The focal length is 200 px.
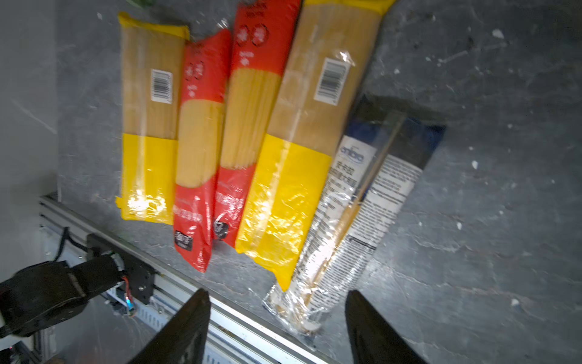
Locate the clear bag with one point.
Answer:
(372,188)

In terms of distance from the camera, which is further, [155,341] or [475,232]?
[475,232]

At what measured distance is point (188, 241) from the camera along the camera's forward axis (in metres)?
0.289

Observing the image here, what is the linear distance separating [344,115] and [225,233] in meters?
0.191

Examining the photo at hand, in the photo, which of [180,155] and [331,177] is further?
[180,155]

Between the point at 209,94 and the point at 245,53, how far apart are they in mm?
59

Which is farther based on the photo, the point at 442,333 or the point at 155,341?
the point at 442,333

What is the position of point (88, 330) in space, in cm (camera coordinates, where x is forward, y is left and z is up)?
(48.6, 45.8, -33.1)

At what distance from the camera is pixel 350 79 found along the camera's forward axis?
201mm

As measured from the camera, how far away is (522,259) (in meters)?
0.186

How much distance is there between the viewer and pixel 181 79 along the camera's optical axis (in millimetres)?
279

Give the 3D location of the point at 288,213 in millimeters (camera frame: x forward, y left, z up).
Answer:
(235, -9, -34)

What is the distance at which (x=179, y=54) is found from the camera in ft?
0.900

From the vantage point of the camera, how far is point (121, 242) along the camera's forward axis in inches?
16.10

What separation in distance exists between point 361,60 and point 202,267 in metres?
0.299

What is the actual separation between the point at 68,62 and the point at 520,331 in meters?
0.772

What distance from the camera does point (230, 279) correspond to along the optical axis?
31.6 centimetres

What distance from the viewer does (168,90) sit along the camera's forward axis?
277 millimetres
